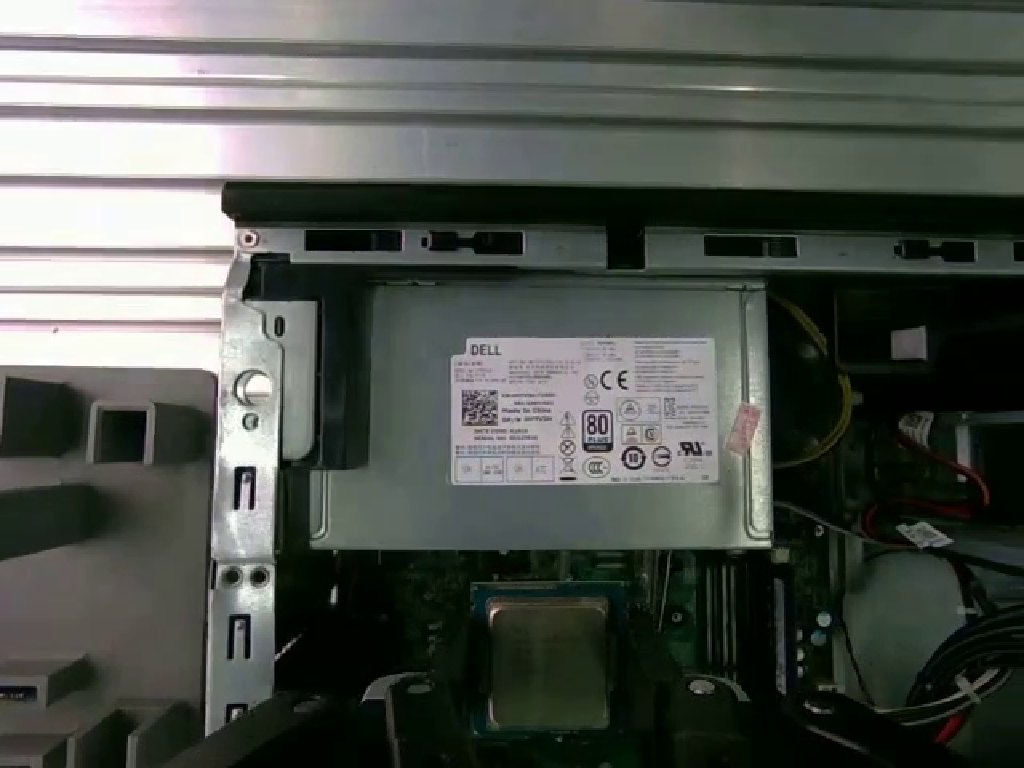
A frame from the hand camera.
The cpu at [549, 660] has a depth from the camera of 15.0 cm.
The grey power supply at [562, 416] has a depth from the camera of 18.4 cm.
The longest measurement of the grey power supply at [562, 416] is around 11.6 cm.
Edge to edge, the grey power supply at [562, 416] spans 7.8 cm.
